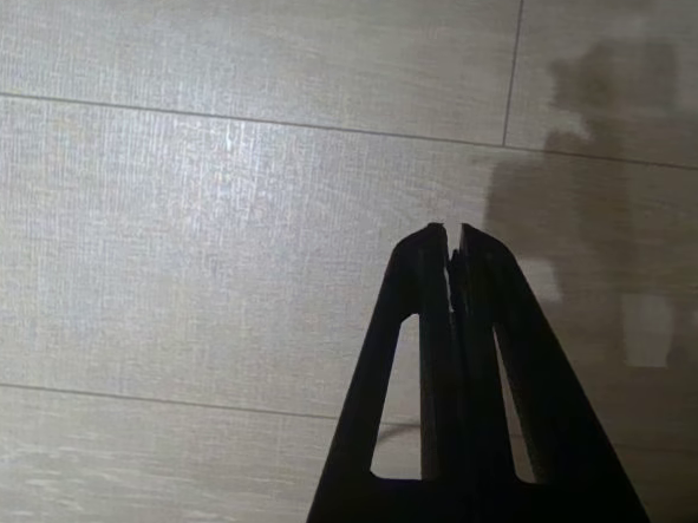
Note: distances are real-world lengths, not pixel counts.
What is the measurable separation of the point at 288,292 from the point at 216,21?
0.581 feet

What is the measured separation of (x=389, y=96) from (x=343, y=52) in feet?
0.129

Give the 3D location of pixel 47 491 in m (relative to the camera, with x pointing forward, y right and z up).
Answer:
(0.547, -0.212, -0.163)

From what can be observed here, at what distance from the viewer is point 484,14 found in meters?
0.480

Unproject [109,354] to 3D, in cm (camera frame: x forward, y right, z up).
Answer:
(52.7, -16.2, -6.3)

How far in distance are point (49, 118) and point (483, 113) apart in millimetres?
277

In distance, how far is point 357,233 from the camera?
50.6 cm

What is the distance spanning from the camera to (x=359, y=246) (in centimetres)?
50.7

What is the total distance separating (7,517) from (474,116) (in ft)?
1.410

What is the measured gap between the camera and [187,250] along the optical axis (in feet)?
1.680

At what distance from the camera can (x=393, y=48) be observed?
1.594 feet

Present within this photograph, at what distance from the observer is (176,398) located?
531 mm

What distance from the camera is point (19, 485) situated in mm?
547

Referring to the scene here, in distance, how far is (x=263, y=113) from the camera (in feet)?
1.624

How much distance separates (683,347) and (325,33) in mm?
316

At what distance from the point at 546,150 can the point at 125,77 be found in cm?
27.1

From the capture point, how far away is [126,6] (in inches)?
19.18

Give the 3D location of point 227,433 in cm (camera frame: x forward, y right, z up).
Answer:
(53.4, -8.3, -11.9)
